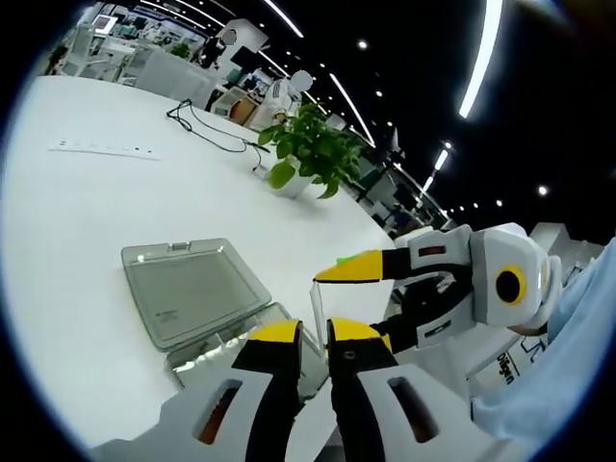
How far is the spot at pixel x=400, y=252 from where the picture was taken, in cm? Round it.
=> 13
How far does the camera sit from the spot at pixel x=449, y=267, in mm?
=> 130
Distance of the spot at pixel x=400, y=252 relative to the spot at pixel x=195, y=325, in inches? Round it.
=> 8
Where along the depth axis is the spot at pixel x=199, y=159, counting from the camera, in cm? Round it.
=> 45
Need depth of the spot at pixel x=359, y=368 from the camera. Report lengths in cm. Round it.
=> 6
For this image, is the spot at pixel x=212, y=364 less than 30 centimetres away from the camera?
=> yes
